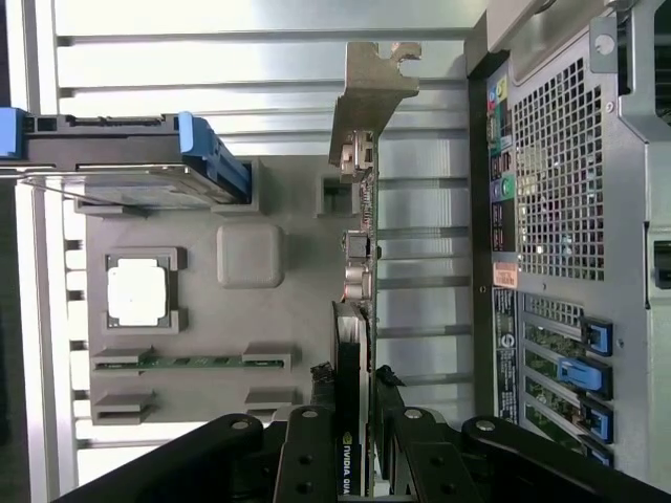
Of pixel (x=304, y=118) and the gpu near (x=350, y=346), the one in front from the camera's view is the gpu near (x=350, y=346).
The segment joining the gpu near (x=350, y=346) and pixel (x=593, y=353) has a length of 13.7 centimetres.
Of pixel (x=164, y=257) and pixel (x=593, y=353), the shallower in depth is pixel (x=593, y=353).
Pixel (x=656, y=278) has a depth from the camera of 16.6 centimetres.
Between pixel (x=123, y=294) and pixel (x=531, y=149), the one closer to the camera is pixel (x=531, y=149).
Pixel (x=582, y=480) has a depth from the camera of 7.9 centimetres.
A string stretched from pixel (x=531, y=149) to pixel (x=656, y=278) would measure 11.8 centimetres.
